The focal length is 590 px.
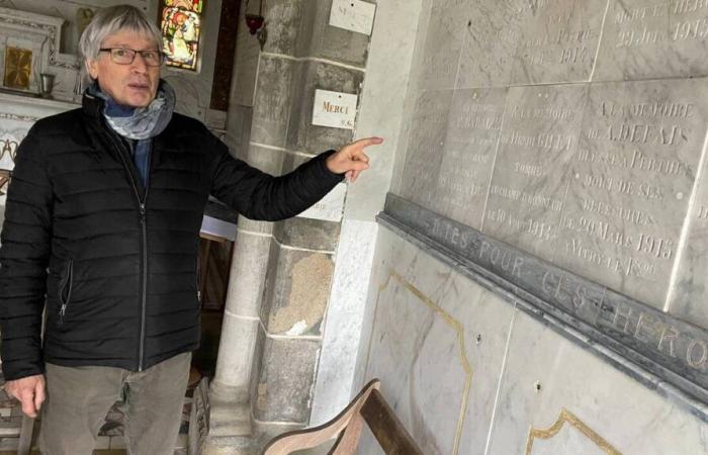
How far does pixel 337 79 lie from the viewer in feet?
7.53

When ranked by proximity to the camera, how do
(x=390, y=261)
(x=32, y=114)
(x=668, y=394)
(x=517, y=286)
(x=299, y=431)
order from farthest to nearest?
(x=32, y=114) → (x=390, y=261) → (x=299, y=431) → (x=517, y=286) → (x=668, y=394)

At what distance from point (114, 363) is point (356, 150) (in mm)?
892

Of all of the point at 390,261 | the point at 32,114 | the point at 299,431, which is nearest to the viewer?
the point at 299,431

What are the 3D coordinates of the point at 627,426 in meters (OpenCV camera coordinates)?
(0.50, 0.36, 1.08)

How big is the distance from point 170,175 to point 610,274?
3.79 ft

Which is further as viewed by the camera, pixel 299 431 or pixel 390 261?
pixel 390 261

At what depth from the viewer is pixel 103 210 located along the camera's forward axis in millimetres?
1538

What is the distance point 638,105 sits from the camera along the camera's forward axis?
1153 millimetres

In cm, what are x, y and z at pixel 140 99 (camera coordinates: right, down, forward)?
(-57, -34, 157)

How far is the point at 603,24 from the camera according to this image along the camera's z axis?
1.29m

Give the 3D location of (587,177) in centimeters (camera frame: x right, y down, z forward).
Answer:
(50, -11, 127)

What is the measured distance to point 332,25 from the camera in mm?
2244

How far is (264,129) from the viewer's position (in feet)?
8.20

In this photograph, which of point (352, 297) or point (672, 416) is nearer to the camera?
point (672, 416)

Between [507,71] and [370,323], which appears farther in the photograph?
[370,323]

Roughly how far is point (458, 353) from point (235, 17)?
524 centimetres

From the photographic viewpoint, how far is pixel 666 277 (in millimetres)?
1051

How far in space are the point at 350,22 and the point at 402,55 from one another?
0.81 feet

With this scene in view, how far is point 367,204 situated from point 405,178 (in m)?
0.24

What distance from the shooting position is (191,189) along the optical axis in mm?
1706

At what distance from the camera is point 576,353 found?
4.03 feet

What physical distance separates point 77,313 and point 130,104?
571mm
